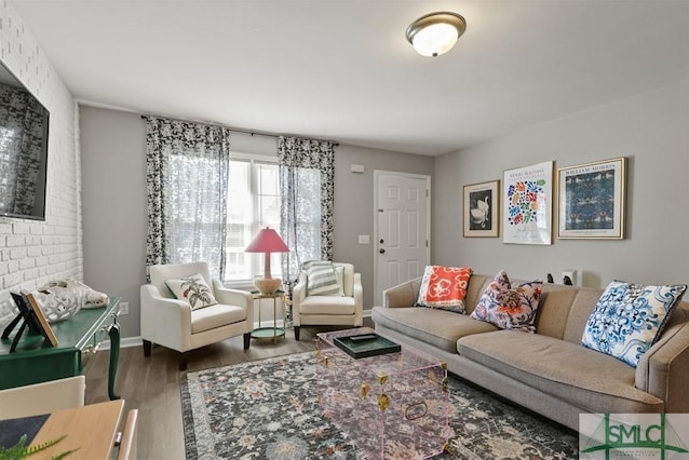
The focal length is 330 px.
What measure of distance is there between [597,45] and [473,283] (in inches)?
80.0

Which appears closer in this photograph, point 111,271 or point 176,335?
point 176,335

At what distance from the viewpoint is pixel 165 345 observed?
286cm

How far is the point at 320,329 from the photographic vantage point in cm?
396

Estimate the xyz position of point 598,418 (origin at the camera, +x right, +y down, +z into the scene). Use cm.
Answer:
(124, 92, 164)

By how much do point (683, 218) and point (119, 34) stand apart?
14.3 ft

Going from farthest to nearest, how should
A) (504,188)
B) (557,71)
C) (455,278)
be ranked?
(504,188) > (455,278) > (557,71)

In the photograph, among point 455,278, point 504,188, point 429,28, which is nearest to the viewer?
point 429,28

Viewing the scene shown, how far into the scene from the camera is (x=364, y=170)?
474cm

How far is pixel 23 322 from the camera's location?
162 cm

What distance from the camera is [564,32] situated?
2.06 metres

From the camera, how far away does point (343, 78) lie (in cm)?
266

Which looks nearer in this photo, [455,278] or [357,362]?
[357,362]

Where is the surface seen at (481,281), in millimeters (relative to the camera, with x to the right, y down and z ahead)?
(1283, 482, 3142)

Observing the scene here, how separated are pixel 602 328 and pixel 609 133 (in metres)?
2.12

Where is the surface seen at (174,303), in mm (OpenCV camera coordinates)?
(-1416, 615, 2782)

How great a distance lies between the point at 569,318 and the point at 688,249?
1.28 metres

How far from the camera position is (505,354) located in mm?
2044

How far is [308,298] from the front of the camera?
375 cm

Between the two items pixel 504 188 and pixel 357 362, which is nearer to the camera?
pixel 357 362

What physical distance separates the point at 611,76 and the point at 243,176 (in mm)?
3654

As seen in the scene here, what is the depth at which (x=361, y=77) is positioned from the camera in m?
2.64

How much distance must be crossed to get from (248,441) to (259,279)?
6.59 feet
